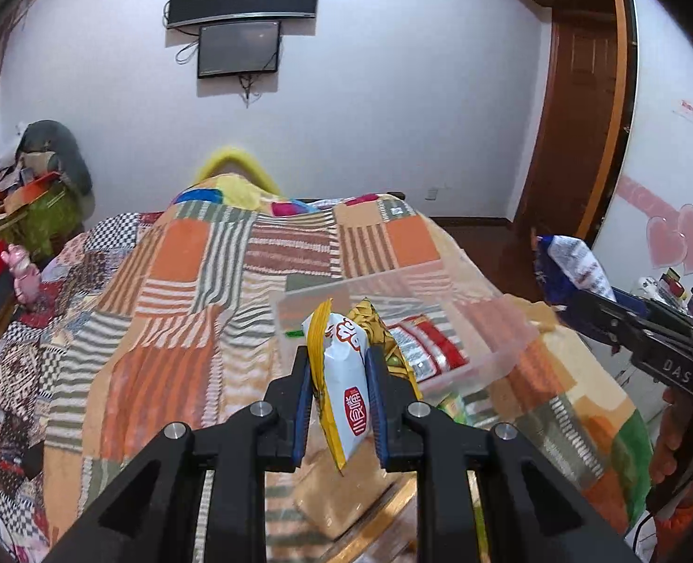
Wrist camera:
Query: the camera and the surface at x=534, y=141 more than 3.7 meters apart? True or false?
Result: False.
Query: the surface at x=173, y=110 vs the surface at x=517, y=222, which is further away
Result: surface at x=517, y=222
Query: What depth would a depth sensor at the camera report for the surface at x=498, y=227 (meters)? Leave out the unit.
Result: 2.13
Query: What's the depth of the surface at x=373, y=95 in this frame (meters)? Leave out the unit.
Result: 1.32
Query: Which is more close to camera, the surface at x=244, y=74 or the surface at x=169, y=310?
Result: surface at x=169, y=310
